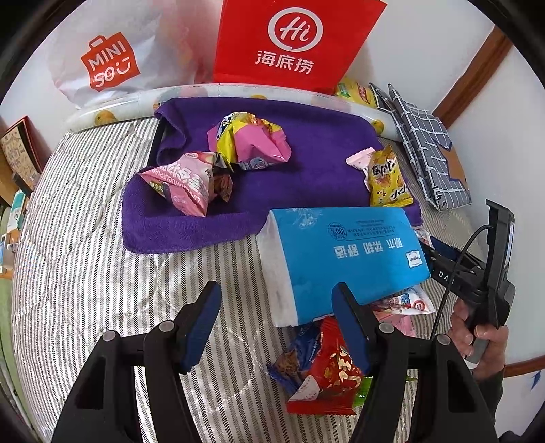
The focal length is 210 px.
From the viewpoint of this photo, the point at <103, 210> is 17 centimeters away.
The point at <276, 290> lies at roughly 16 centimeters from the camera.
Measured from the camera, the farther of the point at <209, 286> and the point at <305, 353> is the point at <305, 353>.
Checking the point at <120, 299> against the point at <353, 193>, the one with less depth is the point at <120, 299>.
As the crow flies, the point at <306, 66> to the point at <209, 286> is 36 centimeters.
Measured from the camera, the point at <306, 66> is 27 centimeters away.
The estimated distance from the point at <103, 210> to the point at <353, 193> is 31 centimeters.
